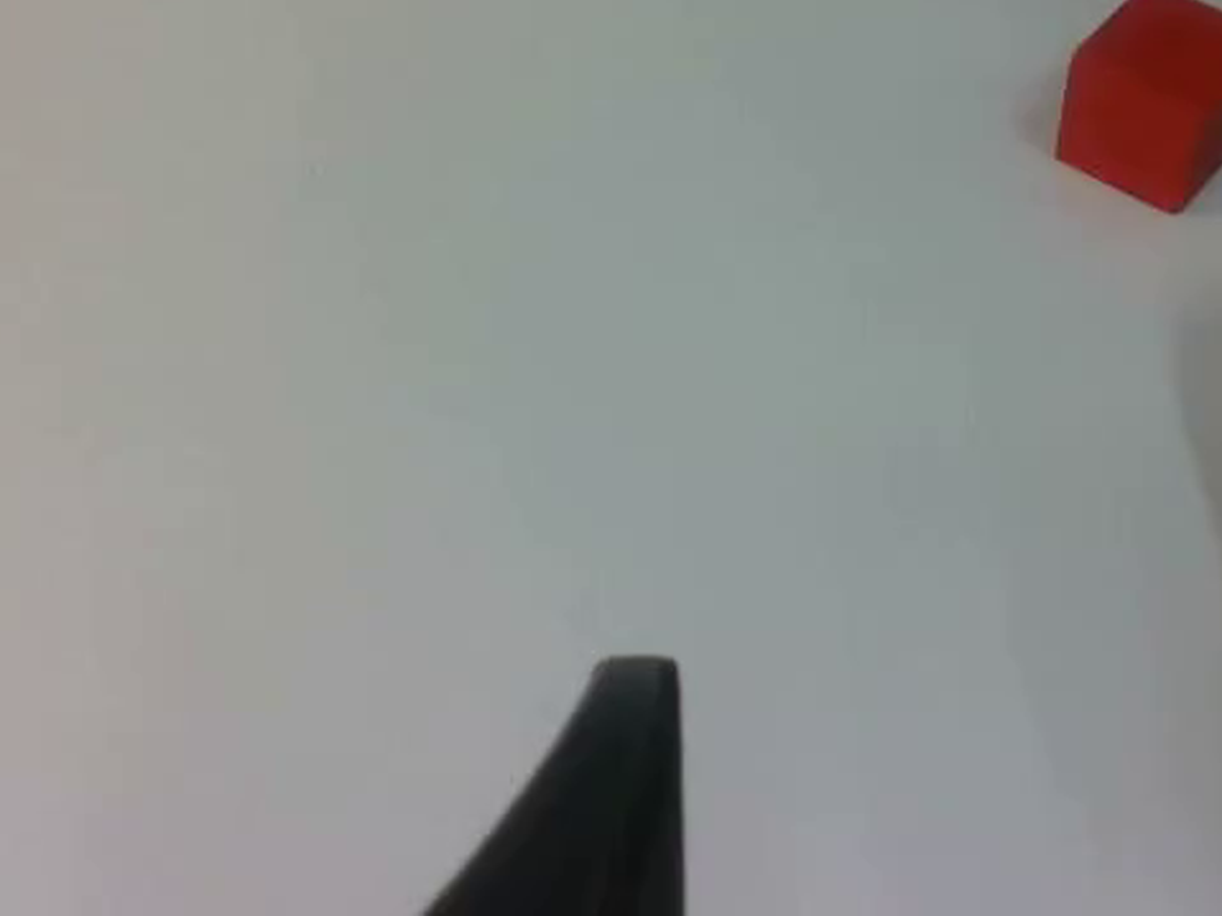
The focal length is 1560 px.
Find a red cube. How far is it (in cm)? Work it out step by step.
Pixel: (1167, 98)
Edges: (1114, 187), (1206, 2)
Size in the image = √((1206 − 1114)² + (187 − 2)²) = 207 px
Real size ≈ 6.8 cm
Distance from the camera = focal length × real size / size in the image = 1560 × 6.8 / 207 = 51.2 cm
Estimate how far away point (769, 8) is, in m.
0.62
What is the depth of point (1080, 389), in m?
0.49
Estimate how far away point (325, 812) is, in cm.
41.4
